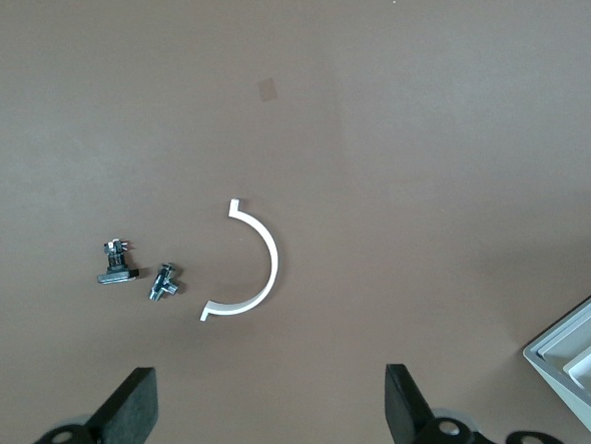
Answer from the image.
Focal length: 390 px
Looking at this photo, what's the depth of the point at 343,152? Reply in plain English.
Answer: Around 57.0 cm.
Between the point at 576,357 and the point at 240,369, what's closest to the camera? Reply in plain English.
Answer: It's the point at 576,357.
Based on this photo, what's the distance between the point at 204,301 and the point at 240,369? Reply in plain English.
Answer: Around 12.6 cm, point to point.
What is the distance between the camera and the point at 81,216? Reply in plain English.
Answer: The point at 81,216 sits about 59.4 cm away.
Need depth of the point at 49,421 from the camera. Reply in plain English.
Answer: 64.3 cm or so.
